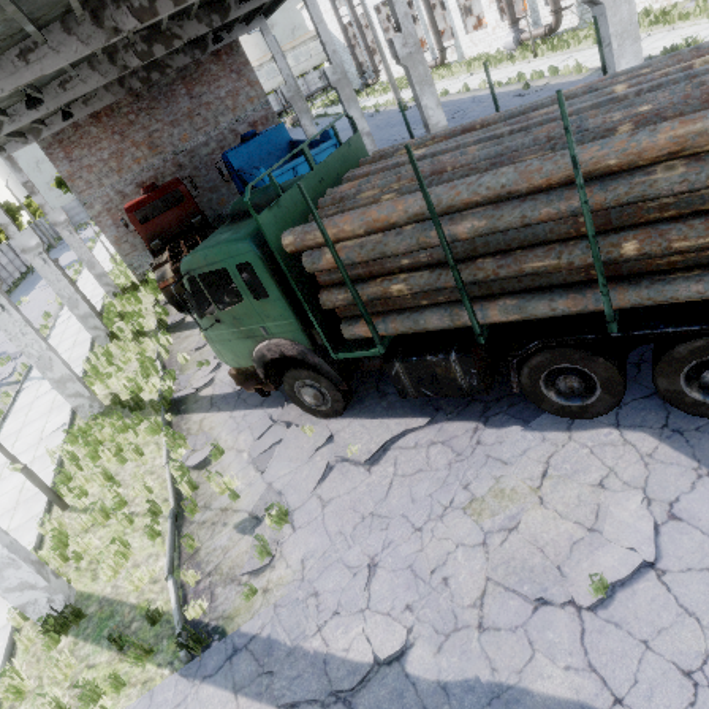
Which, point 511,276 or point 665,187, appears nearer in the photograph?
point 665,187

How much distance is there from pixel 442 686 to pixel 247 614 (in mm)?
2802

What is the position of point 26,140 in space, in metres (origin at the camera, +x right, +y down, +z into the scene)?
(-14.44, -9.46, 21.87)

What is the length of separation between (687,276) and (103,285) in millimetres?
25787

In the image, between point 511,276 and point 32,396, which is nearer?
point 511,276

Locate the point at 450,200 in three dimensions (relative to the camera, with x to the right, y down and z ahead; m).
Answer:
(1.02, -1.65, 5.34)

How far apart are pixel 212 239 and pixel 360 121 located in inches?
561

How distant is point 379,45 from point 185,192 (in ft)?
67.9

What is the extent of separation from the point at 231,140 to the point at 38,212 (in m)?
67.9

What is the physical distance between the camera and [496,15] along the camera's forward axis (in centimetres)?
3523

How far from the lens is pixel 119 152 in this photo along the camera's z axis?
24.0 meters

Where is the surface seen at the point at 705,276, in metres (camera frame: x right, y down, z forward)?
(3.37, -0.76, 4.87)

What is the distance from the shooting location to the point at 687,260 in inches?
195

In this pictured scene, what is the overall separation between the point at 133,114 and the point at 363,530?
79.0 ft

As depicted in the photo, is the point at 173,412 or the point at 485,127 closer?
the point at 485,127

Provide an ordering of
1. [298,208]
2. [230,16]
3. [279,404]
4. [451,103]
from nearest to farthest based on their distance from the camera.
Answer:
[298,208] < [279,404] < [230,16] < [451,103]

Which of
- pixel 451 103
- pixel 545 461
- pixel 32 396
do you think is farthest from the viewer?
pixel 451 103

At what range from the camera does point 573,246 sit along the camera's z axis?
5.18m

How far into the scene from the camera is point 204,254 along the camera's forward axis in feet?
25.7

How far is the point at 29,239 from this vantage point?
1733cm

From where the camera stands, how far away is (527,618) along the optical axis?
522cm

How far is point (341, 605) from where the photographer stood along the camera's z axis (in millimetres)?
6219

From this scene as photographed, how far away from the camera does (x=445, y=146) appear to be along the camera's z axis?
674 centimetres
